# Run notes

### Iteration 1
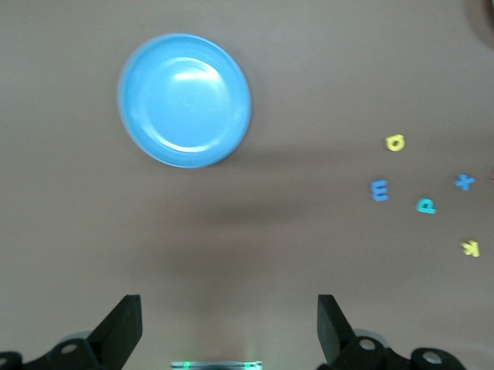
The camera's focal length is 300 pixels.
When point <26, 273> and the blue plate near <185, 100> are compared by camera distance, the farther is point <26, 273>.
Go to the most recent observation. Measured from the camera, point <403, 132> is 491 mm away.

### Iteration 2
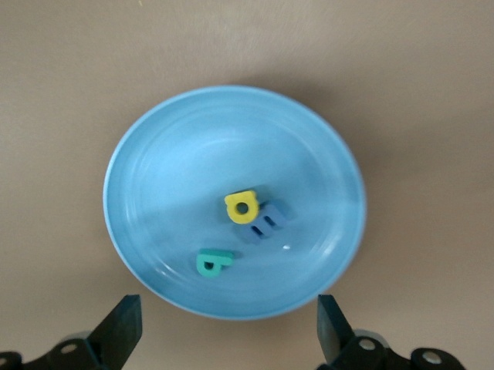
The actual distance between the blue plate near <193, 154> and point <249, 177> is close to 46 mm.

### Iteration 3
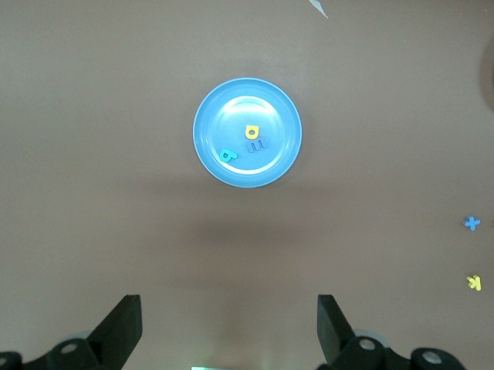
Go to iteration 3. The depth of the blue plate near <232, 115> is 554 mm.
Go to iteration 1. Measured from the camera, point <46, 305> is 599 mm away.
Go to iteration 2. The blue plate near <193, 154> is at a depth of 228 mm.
